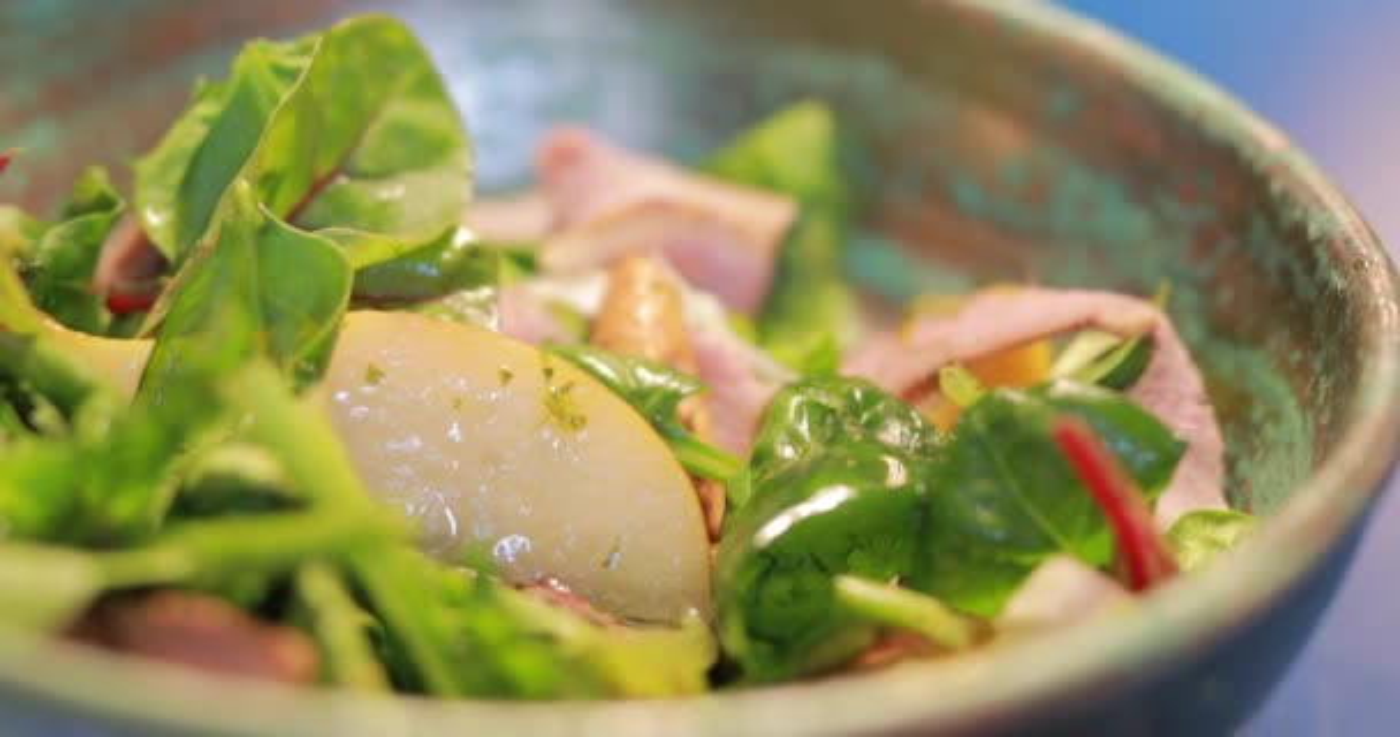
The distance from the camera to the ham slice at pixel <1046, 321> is 31.5 cm.
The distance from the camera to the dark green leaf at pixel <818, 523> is 25.6 cm.
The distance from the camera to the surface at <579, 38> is 41.5 cm.
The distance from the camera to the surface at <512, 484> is 26.8 cm.
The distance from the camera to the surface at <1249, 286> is 31.9 cm.
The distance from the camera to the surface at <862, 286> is 40.3 cm.
